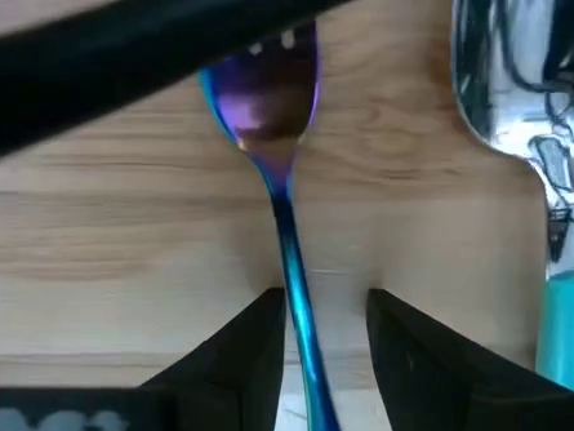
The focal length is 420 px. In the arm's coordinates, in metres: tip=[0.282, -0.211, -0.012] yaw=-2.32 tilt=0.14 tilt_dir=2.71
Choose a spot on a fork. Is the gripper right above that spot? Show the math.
Fork: pixel (284, 220)
Where the gripper would land: (327, 305)
Offset right in the picture ≈ -0.011 m
Offset up in the picture ≈ 0.027 m
Picture right, in the arm's axes = (cos(yaw), sin(yaw)) = (cos(-2.32), sin(-2.32)) = (-0.681, -0.732)
Picture up, in the arm's axes = (-sin(yaw), cos(yaw)) = (0.732, -0.681)
Move = offset right × picture right + offset up × picture up = -0.011 × (-0.681, -0.732) + 0.027 × (0.732, -0.681) = (0.027, -0.010) m
Goal = tip + move = (0.282, -0.211) + (0.027, -0.010) = (0.309, -0.221) m
Distance to move = √(0.027² + (-0.010)²) = 0.029 m
Lined up (within 0.02 m)? 0.029 ≥ 0.02, so no
